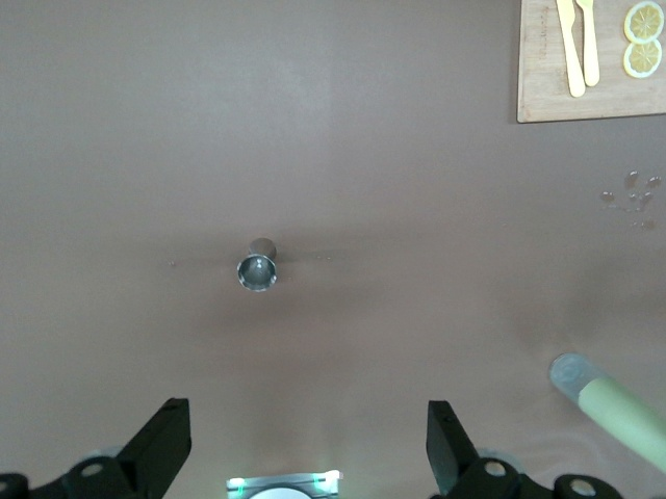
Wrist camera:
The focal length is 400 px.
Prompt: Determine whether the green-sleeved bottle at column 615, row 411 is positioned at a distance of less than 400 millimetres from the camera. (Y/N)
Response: N

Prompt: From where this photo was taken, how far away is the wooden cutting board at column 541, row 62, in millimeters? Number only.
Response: 570

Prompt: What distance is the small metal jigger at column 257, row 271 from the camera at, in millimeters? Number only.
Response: 526

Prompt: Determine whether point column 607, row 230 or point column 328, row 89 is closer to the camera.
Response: point column 328, row 89

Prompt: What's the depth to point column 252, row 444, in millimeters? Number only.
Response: 691

